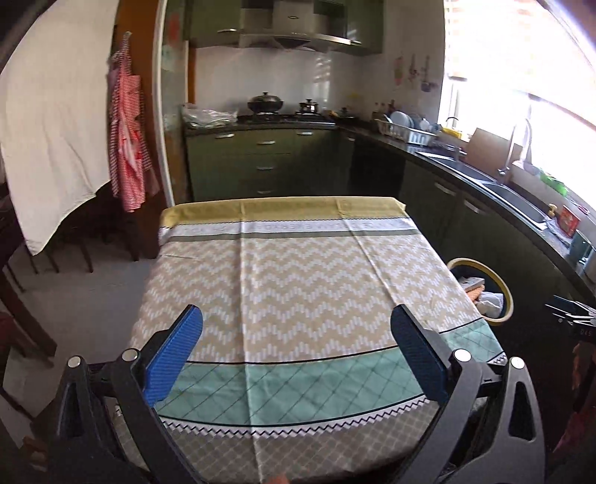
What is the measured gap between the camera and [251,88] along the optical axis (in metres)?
1.81

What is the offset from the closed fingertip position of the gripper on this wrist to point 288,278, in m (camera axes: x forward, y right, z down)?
(0.257, -0.012, 0.024)

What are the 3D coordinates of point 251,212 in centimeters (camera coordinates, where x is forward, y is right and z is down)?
(55.4, -10.8, -7.7)

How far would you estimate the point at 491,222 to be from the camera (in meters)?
0.64

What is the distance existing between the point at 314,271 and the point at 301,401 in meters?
0.23

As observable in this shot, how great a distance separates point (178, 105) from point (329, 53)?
1582 mm

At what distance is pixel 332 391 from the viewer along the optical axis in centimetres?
23.0

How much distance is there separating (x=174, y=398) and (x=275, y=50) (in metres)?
2.50

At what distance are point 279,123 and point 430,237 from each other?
55.03 inches

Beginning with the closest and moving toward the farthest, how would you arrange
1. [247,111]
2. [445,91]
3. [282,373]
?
[282,373] → [445,91] → [247,111]

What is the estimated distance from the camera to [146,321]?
286 mm

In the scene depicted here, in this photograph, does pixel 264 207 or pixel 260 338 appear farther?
pixel 264 207

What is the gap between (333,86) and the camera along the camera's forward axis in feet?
6.41

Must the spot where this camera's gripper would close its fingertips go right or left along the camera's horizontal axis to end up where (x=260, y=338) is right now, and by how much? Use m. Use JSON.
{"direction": "left", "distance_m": 0.048}

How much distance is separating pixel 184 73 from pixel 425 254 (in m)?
2.09

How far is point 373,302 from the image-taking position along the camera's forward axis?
0.35 m

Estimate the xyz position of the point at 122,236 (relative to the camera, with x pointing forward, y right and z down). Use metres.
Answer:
(1.332, -1.270, -0.056)

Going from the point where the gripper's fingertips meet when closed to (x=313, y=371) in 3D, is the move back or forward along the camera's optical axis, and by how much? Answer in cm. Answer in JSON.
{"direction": "forward", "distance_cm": 12.2}

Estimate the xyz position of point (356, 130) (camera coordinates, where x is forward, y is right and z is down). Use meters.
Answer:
(1.628, 0.485, -0.908)

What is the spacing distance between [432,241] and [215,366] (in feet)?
3.57

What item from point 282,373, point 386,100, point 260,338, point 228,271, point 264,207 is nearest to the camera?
point 282,373

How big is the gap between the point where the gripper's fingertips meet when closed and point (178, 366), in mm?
74

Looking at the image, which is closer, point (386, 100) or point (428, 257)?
point (428, 257)

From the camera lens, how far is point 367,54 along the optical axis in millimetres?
1670

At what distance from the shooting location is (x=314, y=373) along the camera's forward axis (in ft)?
0.82

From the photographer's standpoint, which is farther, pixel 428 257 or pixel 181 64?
pixel 181 64

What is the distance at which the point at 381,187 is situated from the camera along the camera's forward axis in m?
1.37
